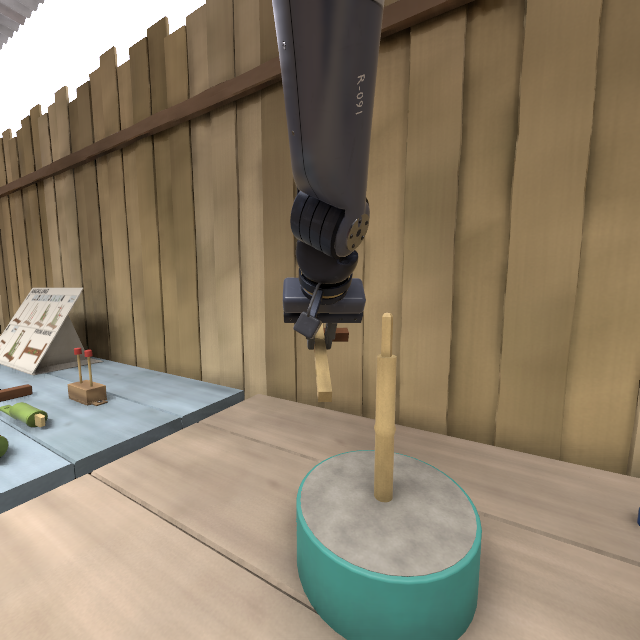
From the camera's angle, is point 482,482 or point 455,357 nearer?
point 482,482

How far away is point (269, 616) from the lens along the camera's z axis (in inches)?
9.34

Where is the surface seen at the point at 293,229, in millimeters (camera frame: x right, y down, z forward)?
(-29, -98, 319)

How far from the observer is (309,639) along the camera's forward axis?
0.222 meters

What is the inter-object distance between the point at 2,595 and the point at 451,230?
0.695 m

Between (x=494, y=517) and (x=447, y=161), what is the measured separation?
534mm

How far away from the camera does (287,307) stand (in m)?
0.392

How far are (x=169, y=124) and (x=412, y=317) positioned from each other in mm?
850

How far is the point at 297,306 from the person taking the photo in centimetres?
39.1

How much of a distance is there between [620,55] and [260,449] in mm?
774

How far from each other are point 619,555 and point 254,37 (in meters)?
1.075

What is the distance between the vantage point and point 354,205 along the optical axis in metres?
0.276

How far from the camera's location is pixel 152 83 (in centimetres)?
87.5

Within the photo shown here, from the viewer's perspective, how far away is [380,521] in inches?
10.10

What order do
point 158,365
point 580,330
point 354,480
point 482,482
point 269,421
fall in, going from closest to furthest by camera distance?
1. point 354,480
2. point 482,482
3. point 580,330
4. point 269,421
5. point 158,365

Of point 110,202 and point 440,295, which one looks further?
point 110,202

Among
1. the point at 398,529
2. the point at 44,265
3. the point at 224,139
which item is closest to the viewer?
the point at 398,529

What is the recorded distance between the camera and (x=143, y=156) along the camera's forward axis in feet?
3.012

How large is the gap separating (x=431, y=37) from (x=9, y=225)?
2016 mm

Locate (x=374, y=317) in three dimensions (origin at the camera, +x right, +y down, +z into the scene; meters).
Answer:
(0.113, -0.005, 0.610)

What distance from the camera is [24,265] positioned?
1444 millimetres

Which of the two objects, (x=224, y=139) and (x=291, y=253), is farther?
(x=224, y=139)

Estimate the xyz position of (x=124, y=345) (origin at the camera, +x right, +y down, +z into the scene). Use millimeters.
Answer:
(-712, 93, 1072)
